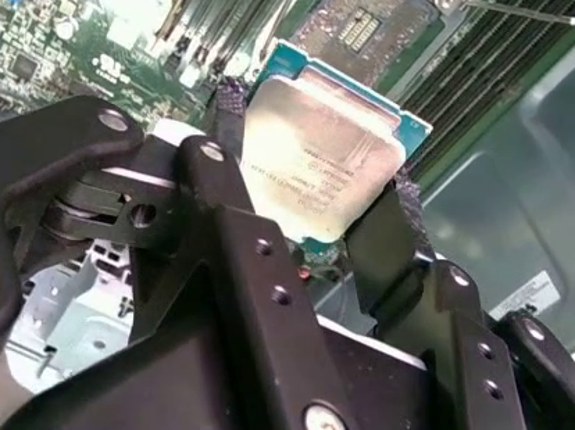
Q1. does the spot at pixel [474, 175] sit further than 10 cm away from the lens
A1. Yes.

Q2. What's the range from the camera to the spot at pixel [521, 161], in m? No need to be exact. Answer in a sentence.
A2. Looking through the camera, the spot at pixel [521, 161] is about 0.27 m away.

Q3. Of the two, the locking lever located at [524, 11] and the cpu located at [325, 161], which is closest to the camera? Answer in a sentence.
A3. The nearer to the camera, of the locking lever located at [524, 11] and the cpu located at [325, 161], is the cpu.

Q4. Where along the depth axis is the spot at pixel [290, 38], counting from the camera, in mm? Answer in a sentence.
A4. Along the camera's viewing axis, the spot at pixel [290, 38] is 266 mm out.

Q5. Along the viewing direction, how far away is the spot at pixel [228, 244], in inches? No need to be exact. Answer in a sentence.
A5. The camera sees the spot at pixel [228, 244] at a depth of 3 in.

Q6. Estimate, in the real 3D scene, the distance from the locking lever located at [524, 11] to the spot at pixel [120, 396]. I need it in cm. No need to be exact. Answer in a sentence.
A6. distance from the locking lever located at [524, 11] to the spot at pixel [120, 396] is roughly 26 cm

